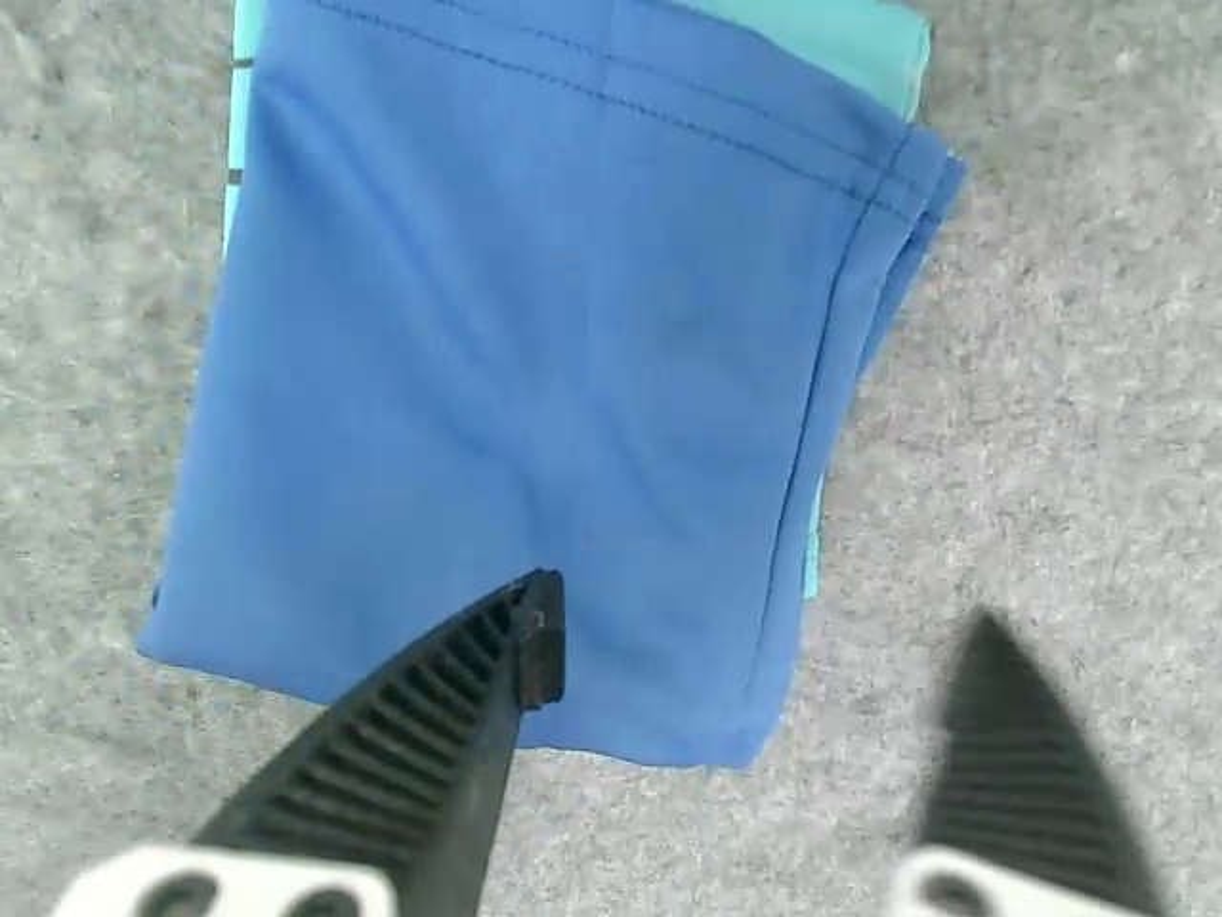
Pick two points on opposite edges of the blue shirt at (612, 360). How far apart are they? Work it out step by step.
Real span ≈ 13.5 cm
Opposite edges: (219, 299), (849, 397)
Span in pixels = √((849 - 219)² + (397 - 299)²) = 638 px
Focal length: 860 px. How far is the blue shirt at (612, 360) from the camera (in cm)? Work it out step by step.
Depth = focal length × real span / span in pixels = 860 × 13.5 / 638 = 18.2 cm
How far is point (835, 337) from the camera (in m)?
0.186
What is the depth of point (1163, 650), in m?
0.271
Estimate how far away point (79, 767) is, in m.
0.234
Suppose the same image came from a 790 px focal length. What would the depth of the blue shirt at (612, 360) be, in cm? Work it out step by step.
Depth = focal length × real span / span in pixels = 790 × 13.5 / 638 = 16.7 cm
